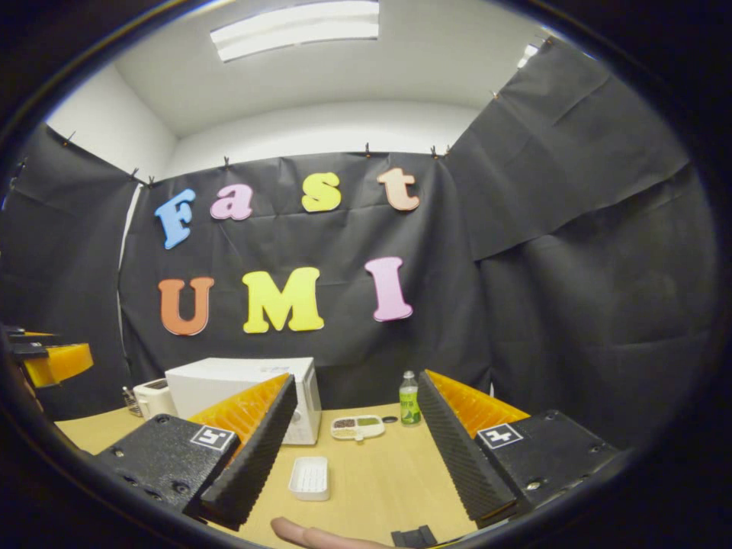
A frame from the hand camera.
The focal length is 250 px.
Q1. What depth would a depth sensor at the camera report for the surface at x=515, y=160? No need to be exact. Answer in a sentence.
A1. It's roughly 70 centimeters from the lens.

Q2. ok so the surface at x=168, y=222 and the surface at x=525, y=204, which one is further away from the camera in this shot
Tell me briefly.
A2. Farther: the surface at x=168, y=222

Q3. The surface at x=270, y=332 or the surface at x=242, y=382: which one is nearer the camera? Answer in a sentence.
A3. Pretty sure it's the surface at x=242, y=382.

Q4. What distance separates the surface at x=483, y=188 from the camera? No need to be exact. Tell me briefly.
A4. About 92 centimeters from the camera.

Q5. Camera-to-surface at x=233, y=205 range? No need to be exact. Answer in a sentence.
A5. The camera is 103 centimeters from the surface at x=233, y=205.

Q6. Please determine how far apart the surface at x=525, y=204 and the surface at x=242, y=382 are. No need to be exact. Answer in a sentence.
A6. It comes to 108 centimeters.

